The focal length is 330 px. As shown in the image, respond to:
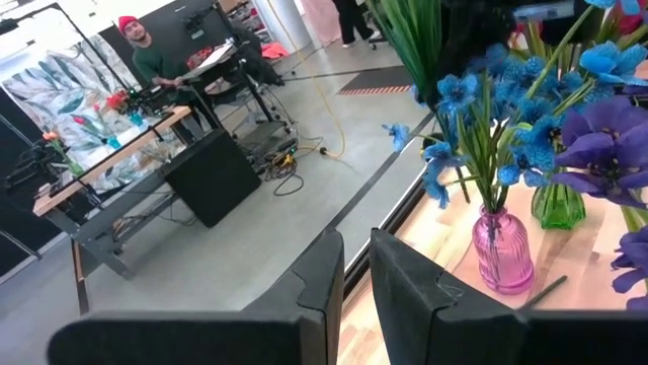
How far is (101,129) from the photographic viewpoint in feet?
8.34

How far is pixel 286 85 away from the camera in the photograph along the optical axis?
4.79 m

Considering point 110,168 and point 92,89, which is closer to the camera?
point 110,168

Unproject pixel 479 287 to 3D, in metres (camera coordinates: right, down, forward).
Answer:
(0.209, 0.139, 0.446)

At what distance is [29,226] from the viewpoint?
362.1 cm

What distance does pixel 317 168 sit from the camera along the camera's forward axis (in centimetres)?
267.4

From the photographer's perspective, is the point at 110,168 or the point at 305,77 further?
the point at 305,77

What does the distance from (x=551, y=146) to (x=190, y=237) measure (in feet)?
9.43

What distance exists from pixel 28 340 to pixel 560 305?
11.676 ft

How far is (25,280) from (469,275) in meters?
4.71

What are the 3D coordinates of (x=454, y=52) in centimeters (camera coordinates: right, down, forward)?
(10.1, -10.6, 25.9)

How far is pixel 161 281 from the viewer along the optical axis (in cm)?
241.9

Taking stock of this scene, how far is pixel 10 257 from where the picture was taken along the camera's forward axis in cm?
361.3

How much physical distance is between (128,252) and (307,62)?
3.79 m

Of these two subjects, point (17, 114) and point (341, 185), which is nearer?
point (341, 185)

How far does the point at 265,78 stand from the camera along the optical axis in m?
3.30

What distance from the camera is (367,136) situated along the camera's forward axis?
2705 millimetres

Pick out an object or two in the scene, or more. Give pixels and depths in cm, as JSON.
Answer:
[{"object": "person", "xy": [152, 56], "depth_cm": 271.9}]
